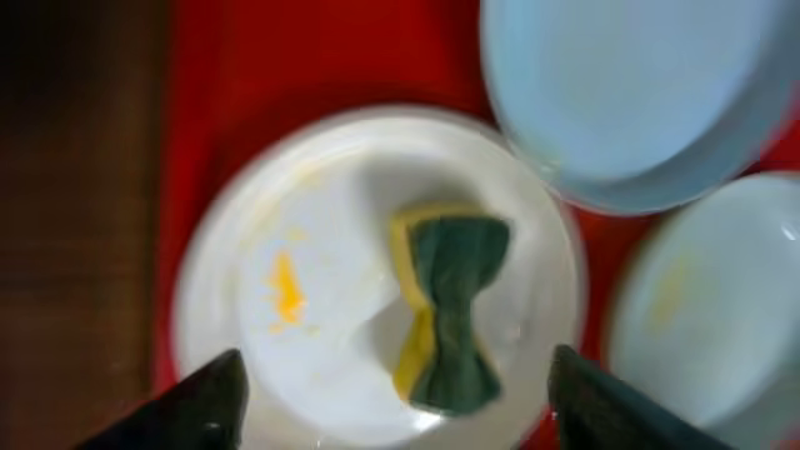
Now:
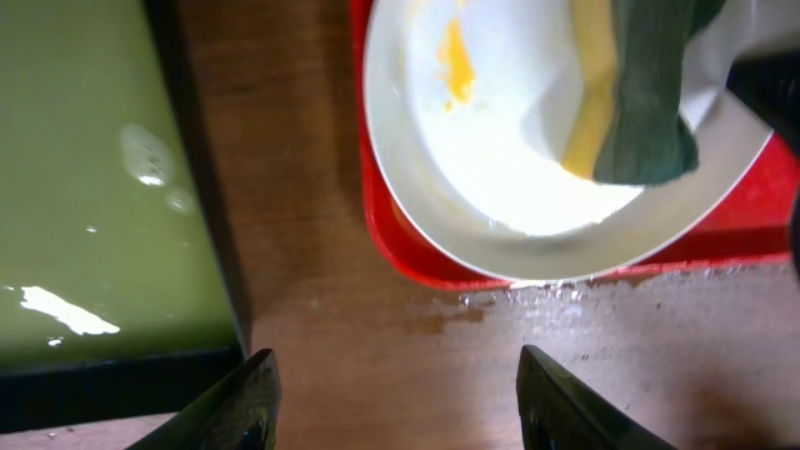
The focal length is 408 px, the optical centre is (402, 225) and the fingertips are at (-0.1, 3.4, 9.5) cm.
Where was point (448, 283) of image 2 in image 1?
out of view
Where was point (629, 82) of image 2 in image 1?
[440, 321]
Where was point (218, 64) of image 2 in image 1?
[14, 256]
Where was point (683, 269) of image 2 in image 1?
out of view
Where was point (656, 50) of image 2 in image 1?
[452, 301]
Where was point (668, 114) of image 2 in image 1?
[462, 356]
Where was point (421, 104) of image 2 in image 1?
[251, 324]
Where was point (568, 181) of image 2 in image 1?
[393, 395]
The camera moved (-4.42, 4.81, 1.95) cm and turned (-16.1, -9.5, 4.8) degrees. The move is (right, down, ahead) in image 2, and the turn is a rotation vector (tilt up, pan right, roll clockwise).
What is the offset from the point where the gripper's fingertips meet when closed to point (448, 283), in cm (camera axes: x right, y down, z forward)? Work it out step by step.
Same point in image 1: out of view, so can't triangulate
Estimated depth: about 20.7 cm
Right of the camera = (x - centre x) * depth / focal length = (448 - 402) * 20.7 / 408 = 2.3 cm
Down from the camera = (y - centre y) * depth / focal length = (283 - 225) * 20.7 / 408 = 2.9 cm
From the fingertips = (right, down, depth) - fingertips = (2.3, 2.9, 20.7) - (-0.1, 3.4, 9.5) = (2.4, -0.5, 11.2) cm
Between the fingers? no
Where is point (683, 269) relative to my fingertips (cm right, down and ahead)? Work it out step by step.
Same point in image 1: out of view, so can't triangulate
Estimated depth: about 22.3 cm
Right of the camera: about 15.6 cm
Down from the camera: about 2.4 cm
From the fingertips = (right, down, depth) - fingertips = (15.6, 2.4, 22.3) - (-0.1, 3.4, 9.5) = (15.7, -1.0, 12.8) cm
Between the fingers? no
